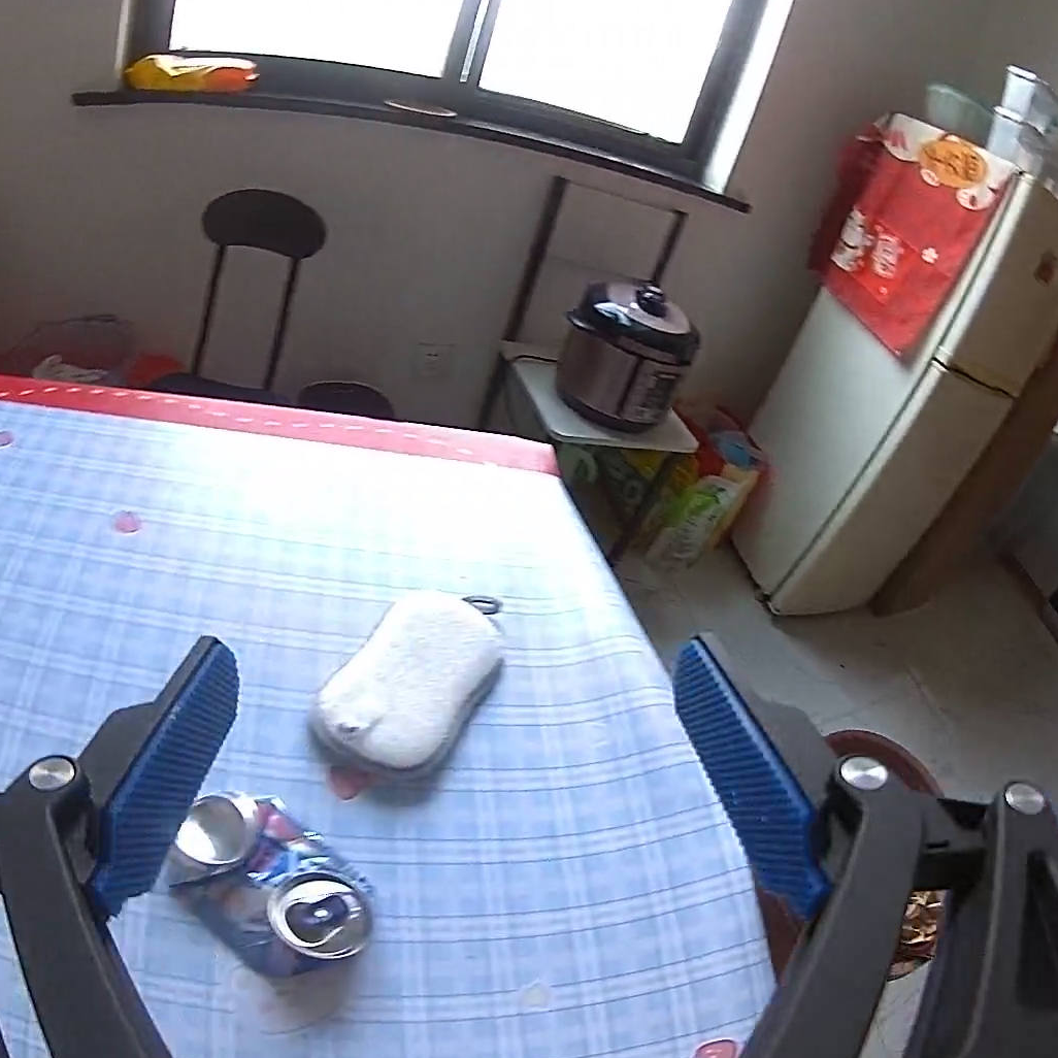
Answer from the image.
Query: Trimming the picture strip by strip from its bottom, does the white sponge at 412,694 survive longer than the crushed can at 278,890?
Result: Yes
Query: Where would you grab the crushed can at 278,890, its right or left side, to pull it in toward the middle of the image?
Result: Right
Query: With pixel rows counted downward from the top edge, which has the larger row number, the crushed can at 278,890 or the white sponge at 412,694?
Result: The crushed can
